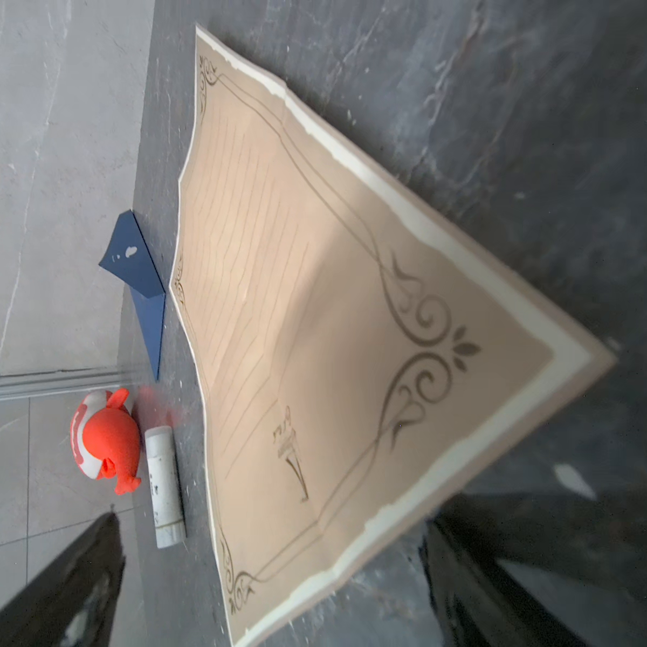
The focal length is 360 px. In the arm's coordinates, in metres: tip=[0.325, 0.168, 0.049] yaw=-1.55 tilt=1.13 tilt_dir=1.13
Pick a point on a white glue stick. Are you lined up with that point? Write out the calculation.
White glue stick: at (160, 448)
Going straight down, the gripper lands at: (343, 506)
Error right in the picture ~ -0.265 m
Error up in the picture ~ -0.071 m (measured parallel to the ground, though from here the point appears above the landing spot)
Picture right, in the arm's axes = (cos(yaw), sin(yaw)) = (cos(-1.55), sin(-1.55)) = (0.021, -1.000)
Picture up, in the arm's axes = (-sin(yaw), cos(yaw)) = (1.000, 0.021)
Move = error right * picture right + error up * picture up = -0.265 * (0.021, -1.000) + (-0.071) * (1.000, 0.021) = (-0.077, 0.264) m
New position = tip + move = (0.325, 0.168) + (-0.077, 0.264) = (0.248, 0.432) m
Length of the move = sqrt((-0.077)**2 + 0.264**2) = 0.275 m
Lined up (within 0.02 m)? 0.275 >= 0.02, so no
